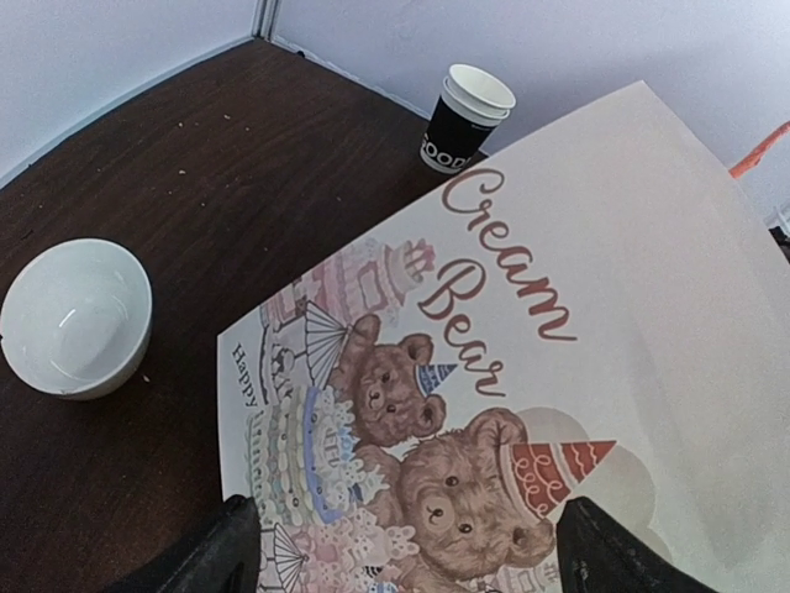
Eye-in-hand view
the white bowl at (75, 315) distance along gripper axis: 15.7 centimetres
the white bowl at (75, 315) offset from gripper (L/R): left 25.3 centimetres
